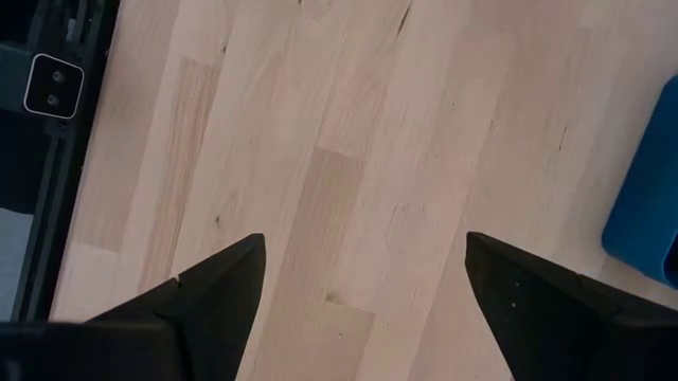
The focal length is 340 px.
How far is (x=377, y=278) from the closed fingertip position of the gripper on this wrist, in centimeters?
21.0

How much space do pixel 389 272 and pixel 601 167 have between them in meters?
0.212

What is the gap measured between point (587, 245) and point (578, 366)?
0.307 metres

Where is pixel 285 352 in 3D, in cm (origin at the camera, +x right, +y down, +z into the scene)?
(-4.7, 14.9, 31.2)

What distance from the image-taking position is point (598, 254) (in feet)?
1.020

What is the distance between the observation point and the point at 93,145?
0.295 m

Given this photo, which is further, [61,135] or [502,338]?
[61,135]

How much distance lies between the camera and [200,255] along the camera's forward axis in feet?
0.994

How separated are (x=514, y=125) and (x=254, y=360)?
0.314 metres

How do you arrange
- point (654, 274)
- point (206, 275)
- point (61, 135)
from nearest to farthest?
point (206, 275)
point (654, 274)
point (61, 135)

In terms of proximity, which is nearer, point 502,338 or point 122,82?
point 502,338

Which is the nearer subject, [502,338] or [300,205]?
[502,338]

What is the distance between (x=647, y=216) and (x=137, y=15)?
45.0 cm

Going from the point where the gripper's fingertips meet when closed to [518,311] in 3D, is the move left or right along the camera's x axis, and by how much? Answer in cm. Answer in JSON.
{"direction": "right", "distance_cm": 3.3}

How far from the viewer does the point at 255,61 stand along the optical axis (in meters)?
0.291

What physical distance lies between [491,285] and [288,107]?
9.41 inches

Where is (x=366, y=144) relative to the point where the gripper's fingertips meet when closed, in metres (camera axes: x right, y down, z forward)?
(0.014, -0.058, 0.189)

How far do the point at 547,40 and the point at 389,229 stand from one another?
0.213 m

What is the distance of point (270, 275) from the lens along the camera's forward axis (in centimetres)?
30.6

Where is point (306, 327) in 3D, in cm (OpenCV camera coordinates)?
(-2.8, 12.5, 31.1)

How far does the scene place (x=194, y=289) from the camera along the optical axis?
0.225 feet

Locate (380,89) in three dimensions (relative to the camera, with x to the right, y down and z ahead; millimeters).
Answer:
(37, -86, 294)

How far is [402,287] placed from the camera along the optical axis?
30.9 cm

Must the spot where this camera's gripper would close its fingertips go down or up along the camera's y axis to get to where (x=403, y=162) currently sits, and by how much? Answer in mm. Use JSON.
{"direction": "up", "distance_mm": 43}

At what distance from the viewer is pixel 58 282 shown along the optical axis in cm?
30.2

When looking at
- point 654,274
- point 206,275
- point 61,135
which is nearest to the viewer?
point 206,275

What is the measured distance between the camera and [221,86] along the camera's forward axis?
0.292 meters
